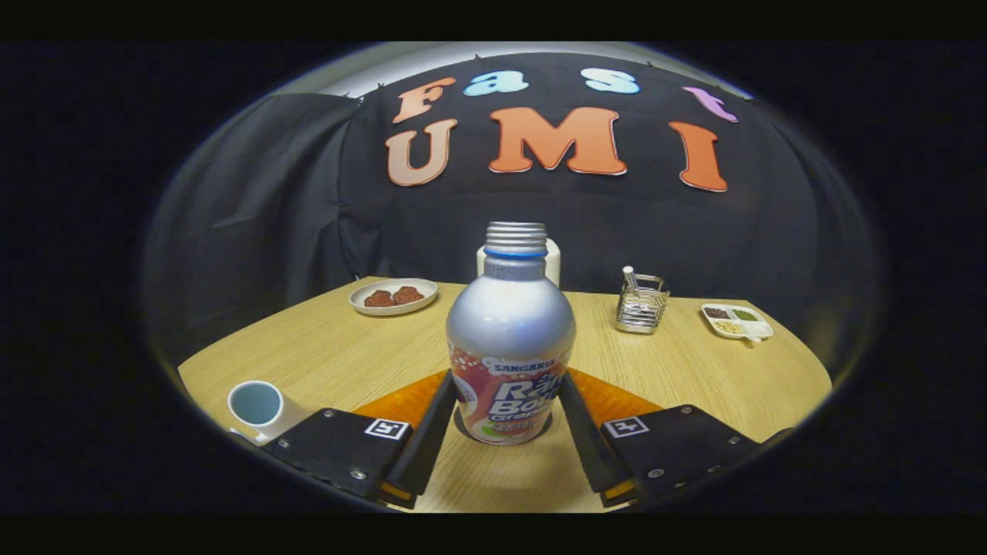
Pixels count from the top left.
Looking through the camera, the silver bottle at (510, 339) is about 9.9 centimetres away.
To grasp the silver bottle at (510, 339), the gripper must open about 6.0 centimetres.
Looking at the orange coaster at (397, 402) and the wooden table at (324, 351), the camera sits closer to the orange coaster.
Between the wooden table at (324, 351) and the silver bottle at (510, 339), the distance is 40.3 centimetres.
